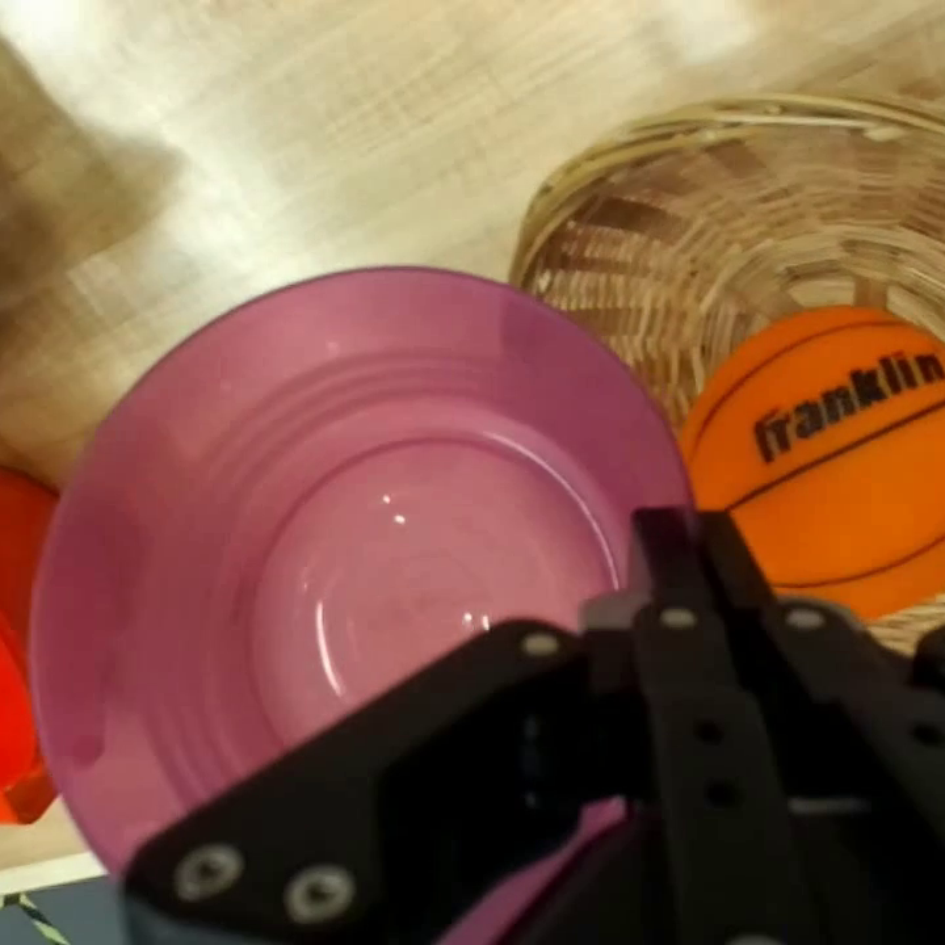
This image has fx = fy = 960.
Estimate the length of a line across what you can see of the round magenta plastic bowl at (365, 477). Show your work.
Actual span ≈ 12.4 cm
Edges: (31, 669), (610, 354)
Apparent span = √((610 - 31)² + (669 - 354)²) = 659 px
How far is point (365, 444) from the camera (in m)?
0.204
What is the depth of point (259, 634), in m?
0.207
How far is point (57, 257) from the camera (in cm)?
36.8
